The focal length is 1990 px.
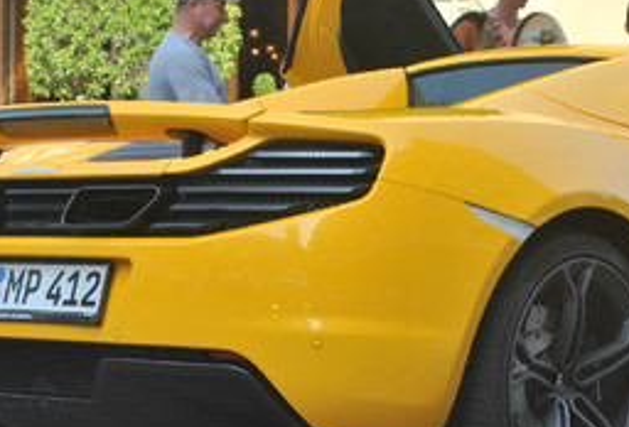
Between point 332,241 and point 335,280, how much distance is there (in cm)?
8

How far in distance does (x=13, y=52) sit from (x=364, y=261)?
2608 centimetres

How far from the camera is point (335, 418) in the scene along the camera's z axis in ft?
13.3

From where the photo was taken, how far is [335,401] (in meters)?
4.03

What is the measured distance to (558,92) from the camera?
4.70 m

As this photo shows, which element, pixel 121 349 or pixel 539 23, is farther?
pixel 539 23

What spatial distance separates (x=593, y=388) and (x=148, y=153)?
44.1 inches

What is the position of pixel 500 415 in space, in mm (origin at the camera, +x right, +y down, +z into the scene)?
(386, 423, 4135)

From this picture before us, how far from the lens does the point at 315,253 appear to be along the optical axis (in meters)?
4.02

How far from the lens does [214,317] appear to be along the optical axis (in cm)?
410

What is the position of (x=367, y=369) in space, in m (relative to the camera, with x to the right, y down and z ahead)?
(0.11, 0.31, 4.02)

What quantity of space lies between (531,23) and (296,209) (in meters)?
4.43

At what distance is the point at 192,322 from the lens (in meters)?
4.13

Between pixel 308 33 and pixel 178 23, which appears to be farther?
pixel 178 23

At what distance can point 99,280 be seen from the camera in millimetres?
4296

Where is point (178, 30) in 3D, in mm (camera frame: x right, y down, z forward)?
(-542, -730, 8051)

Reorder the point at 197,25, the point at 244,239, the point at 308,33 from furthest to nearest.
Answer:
1. the point at 197,25
2. the point at 308,33
3. the point at 244,239

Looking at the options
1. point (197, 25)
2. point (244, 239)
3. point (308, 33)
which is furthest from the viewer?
point (197, 25)

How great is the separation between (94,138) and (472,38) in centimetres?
524

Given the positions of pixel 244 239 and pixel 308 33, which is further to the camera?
pixel 308 33

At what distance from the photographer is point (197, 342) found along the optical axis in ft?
13.5

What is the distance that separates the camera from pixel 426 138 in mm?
4135

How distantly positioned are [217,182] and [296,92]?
0.81 m
